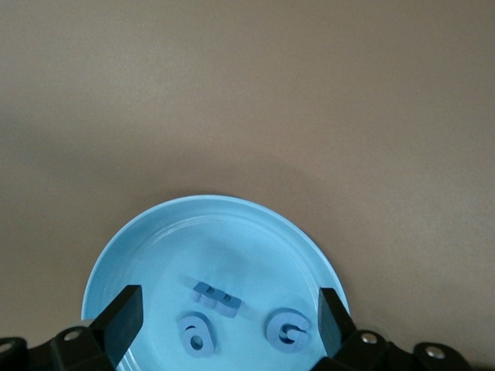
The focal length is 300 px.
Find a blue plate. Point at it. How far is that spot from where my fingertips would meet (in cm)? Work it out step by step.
Where the fingertips would meet: at (231, 302), depth: about 16.4 cm
Blue plate: at (229, 243), depth: about 23.2 cm
Forward = object depth - fingertip depth = 23.2 - 16.4 = 6.8 cm
Right of the fingertips: about -0.6 cm
Down from the fingertips: about -2.0 cm
Straight-line distance = sqrt(forward^2 + right^2 + down^2) = sqrt(6.8^2 + (-0.6)^2 + (-2.0)^2) = 7.1 cm
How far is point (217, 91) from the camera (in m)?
0.238
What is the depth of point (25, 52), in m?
0.258
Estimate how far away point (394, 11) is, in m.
0.222
